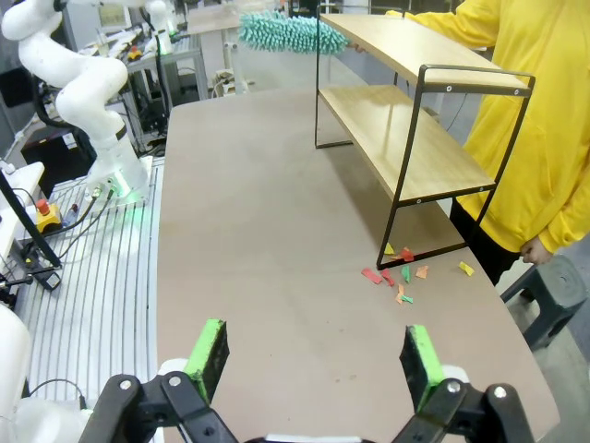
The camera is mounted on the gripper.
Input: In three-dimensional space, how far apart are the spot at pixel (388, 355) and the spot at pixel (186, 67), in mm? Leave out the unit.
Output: 3375
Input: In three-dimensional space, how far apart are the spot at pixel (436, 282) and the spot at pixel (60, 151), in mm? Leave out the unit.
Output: 2383
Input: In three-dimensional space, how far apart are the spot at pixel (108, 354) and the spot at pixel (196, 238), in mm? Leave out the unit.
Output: 325
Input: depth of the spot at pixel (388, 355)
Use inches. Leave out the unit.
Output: 18.1
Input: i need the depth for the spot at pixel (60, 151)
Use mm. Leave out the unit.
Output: 1880
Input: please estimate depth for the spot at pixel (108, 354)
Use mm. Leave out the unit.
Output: 593
